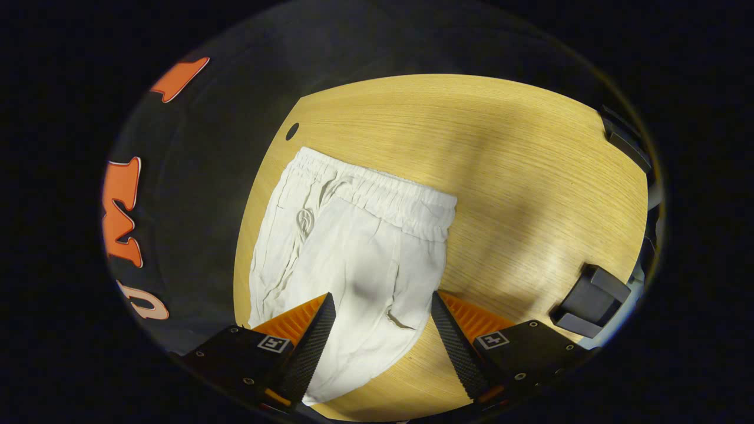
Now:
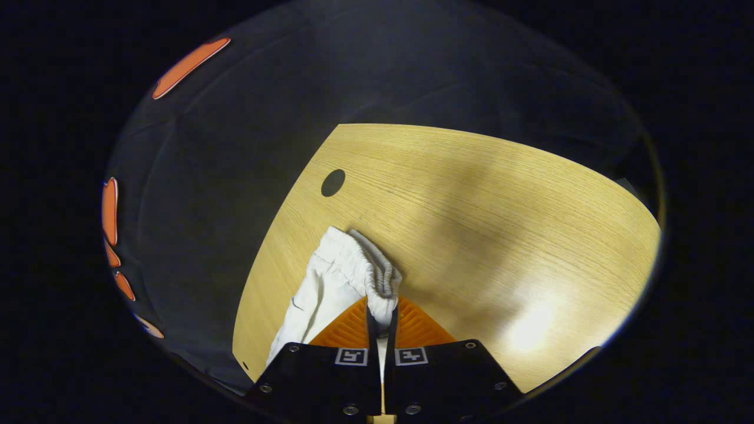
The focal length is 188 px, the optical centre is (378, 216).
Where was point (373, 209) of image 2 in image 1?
[318, 134]
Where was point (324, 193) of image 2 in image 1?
[287, 139]
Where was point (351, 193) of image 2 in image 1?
[307, 133]
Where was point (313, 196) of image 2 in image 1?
[281, 143]
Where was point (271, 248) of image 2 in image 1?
[254, 195]
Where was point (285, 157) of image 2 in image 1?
[260, 121]
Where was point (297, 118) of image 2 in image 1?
[267, 91]
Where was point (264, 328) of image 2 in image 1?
[250, 267]
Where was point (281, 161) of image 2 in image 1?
[258, 124]
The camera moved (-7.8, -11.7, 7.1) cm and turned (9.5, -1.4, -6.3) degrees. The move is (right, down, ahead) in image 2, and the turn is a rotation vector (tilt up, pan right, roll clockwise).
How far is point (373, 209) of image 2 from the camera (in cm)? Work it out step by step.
Same point in image 1: (318, 134)
Lens distortion: too large to triangulate
Depth by eye: about 25.8 cm
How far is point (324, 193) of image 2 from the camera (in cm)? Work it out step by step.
Same point in image 1: (287, 139)
Lens distortion: too large to triangulate
Depth by eye: about 34.4 cm
